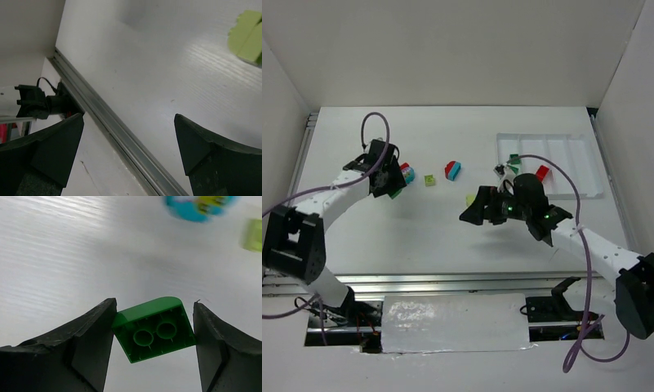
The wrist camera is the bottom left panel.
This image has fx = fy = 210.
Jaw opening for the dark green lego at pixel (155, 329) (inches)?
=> 1.8 in, roughly.
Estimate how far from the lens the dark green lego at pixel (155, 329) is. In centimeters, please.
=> Close to 12.9 cm.
